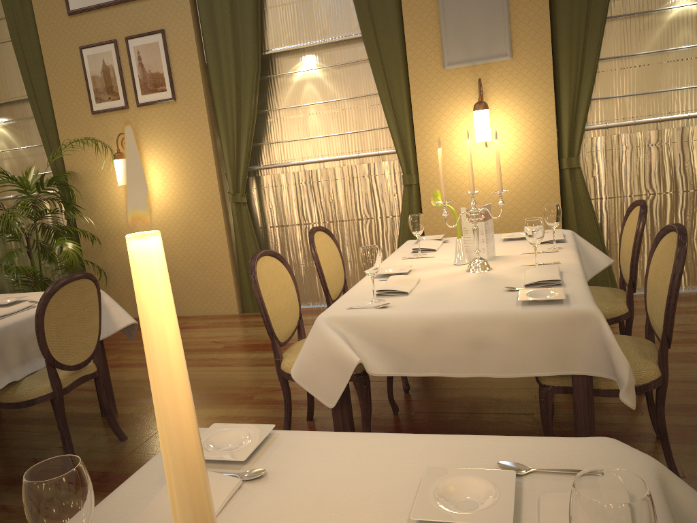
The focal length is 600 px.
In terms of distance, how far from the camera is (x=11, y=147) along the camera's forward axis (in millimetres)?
6369

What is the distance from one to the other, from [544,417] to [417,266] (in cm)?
104

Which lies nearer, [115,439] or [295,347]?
[295,347]

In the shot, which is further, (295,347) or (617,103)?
(617,103)

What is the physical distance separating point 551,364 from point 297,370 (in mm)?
952

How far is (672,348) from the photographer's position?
11.7ft

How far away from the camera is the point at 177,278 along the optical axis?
229 inches

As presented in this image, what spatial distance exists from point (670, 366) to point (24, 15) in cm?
618

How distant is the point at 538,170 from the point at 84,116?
13.8 ft

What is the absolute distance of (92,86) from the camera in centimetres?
565

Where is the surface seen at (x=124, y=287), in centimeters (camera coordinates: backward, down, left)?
(-603, 26, 223)

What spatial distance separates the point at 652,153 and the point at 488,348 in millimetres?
3229

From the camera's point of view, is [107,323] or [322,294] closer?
[107,323]

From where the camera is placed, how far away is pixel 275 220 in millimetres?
5602

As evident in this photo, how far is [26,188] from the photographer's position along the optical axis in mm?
5330

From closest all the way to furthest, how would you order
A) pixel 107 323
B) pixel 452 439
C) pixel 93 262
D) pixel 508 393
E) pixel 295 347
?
pixel 452 439
pixel 295 347
pixel 508 393
pixel 107 323
pixel 93 262

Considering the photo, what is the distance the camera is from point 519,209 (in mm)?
4765

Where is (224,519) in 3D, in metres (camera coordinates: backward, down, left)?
(-1.06, 0.45, 0.22)

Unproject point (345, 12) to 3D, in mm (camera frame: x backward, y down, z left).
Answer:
(-4977, -2051, 25)

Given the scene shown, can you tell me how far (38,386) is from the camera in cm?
285

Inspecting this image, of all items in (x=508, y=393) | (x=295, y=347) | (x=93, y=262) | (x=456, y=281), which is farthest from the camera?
(x=93, y=262)

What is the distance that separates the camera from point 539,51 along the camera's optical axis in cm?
449

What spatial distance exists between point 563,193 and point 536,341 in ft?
9.48
